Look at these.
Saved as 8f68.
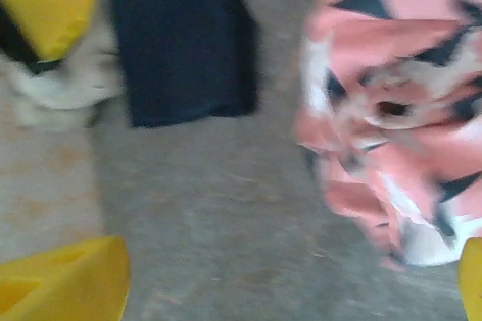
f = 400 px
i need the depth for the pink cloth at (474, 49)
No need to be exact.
232 mm
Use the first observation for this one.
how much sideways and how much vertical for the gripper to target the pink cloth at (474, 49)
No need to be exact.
right 105 mm; up 1 mm
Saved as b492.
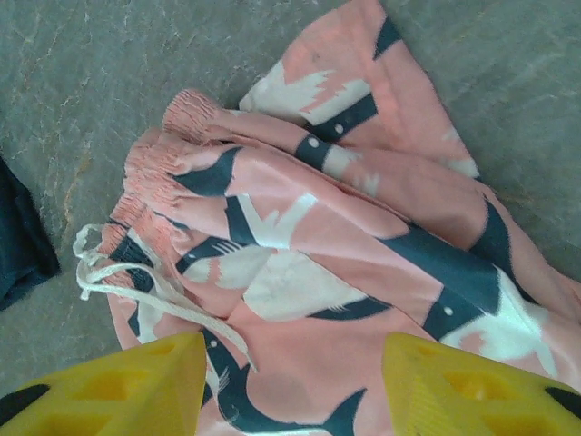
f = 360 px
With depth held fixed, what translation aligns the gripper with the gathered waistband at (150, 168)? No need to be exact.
left 70 mm; up 18 mm
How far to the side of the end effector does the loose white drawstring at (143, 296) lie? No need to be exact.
left 93 mm
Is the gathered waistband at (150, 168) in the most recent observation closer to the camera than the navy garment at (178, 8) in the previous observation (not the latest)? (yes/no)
yes
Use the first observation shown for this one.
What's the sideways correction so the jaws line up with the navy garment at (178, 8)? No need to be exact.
left 121 mm
